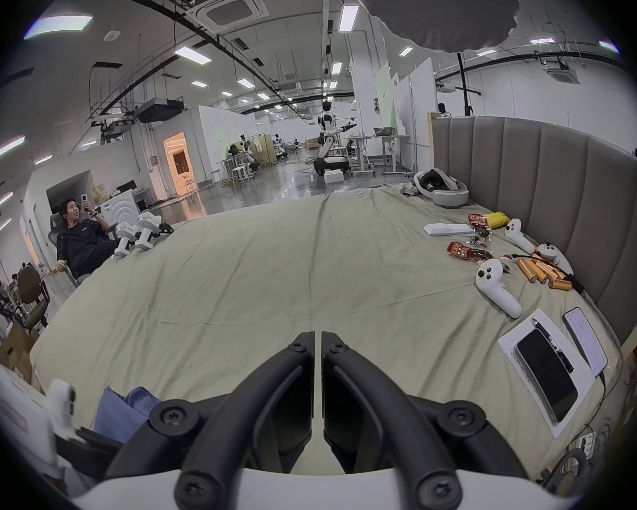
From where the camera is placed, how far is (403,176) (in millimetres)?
3245

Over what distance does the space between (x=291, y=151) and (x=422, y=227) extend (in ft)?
22.332

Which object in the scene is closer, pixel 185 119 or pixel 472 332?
pixel 472 332

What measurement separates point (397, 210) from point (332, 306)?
18.85 inches

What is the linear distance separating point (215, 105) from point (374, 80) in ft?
18.102

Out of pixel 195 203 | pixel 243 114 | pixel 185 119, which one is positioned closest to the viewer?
pixel 195 203

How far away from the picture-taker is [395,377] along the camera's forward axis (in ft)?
0.735

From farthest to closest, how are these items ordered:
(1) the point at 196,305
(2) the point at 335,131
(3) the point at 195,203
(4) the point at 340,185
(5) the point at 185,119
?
(5) the point at 185,119
(3) the point at 195,203
(2) the point at 335,131
(4) the point at 340,185
(1) the point at 196,305

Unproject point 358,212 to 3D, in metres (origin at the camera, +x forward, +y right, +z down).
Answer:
(0.709, 0.145, -0.153)

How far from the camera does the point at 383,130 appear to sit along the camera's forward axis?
120.90 inches

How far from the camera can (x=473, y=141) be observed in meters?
0.538

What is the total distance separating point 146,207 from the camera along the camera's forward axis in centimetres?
512.1

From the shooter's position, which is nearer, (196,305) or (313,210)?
(196,305)

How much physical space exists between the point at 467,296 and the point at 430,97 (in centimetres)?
277.2

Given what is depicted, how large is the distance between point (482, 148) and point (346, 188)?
8.146ft

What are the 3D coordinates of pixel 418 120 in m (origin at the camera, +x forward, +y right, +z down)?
(2.410, 1.528, -2.039)

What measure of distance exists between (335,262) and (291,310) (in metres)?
0.162

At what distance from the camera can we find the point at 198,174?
593.9 cm

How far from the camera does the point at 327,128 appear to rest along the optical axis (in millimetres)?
3437

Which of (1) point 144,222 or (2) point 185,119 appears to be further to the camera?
(2) point 185,119

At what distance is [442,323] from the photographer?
0.277m

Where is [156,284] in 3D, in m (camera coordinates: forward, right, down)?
(0.483, -0.488, 0.090)

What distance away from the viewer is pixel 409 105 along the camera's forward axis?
2549 mm
